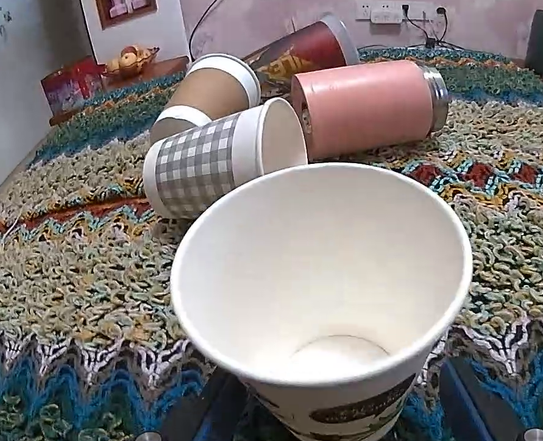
What's the range from the camera to the grey checked cup at (x=217, y=158)?
(a) 19.2 cm (b) 31.8 cm (c) 11.6 cm
Answer: a
Which of the dark red cup at (x=301, y=50) and the brown cup at (x=209, y=94) is at the greater distance from the camera?
(a) the dark red cup (b) the brown cup
Answer: a
Pixel (x=115, y=13) vs pixel (x=532, y=178): is the first one nearer the camera?
(a) Yes (b) No
Answer: b
What depth does the camera see the pink tumbler at (x=369, y=105) at?
(a) 39.3 cm (b) 65.8 cm (c) 23.5 cm
Answer: c
Which lies at a shorter distance from the camera: pixel (x=189, y=122) or pixel (x=275, y=5)?
(a) pixel (x=189, y=122) (b) pixel (x=275, y=5)
Answer: a
Please verify whether the lens is less than 300 cm from pixel (x=215, y=13).
(a) No (b) Yes
Answer: b
Find the distance between pixel (x=168, y=38) and the camera.
(a) 400.7 cm (b) 145.4 cm (c) 285.8 cm (d) 203.8 cm
Answer: b
For this image, determine the depth of pixel (x=225, y=22).
(a) 149.6 cm (b) 309.4 cm
Answer: a
